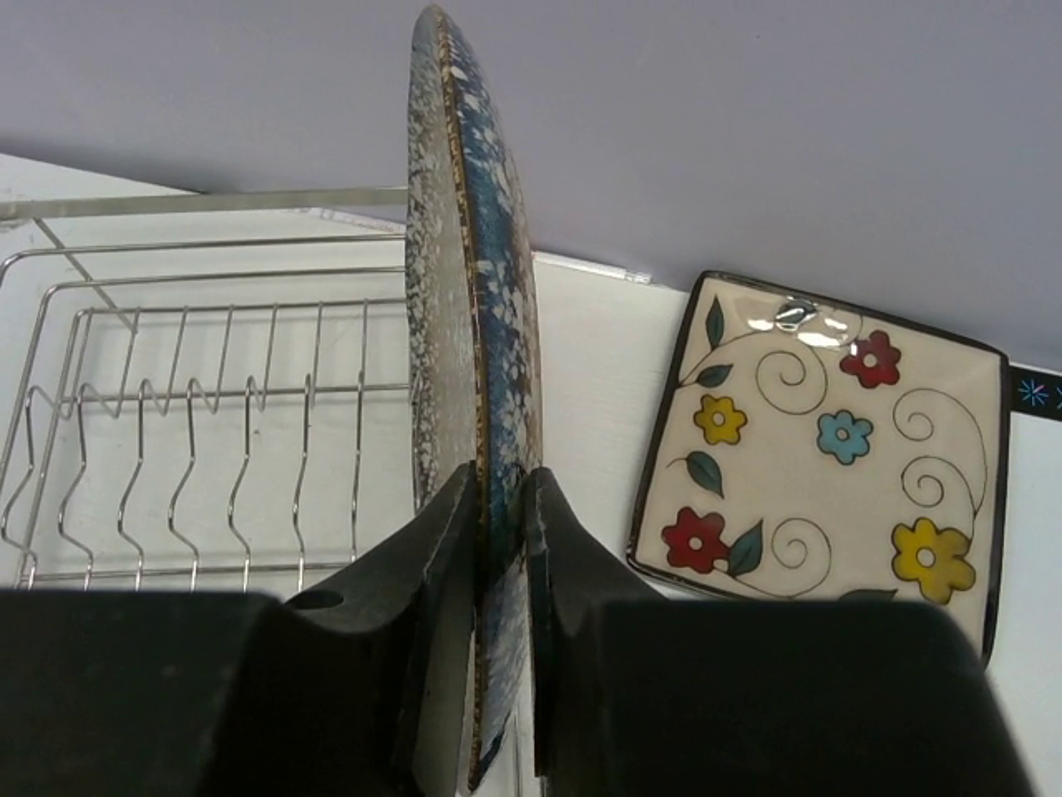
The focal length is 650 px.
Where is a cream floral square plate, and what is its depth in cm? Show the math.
Position in the image: (827, 464)
Edges: (659, 419), (1003, 499)
Size in pixels = sqrt((1003 - 659)^2 + (499 - 419)^2) = 353 px
Physical size: about 21.3 cm
Distance = focal length * physical size / size in pixels = 650 * 21.3 / 353 = 39.2 cm
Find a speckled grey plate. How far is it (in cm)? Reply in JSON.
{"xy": [477, 273], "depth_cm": 12.3}
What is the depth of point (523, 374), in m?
0.127
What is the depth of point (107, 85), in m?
0.414
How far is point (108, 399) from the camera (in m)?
0.428
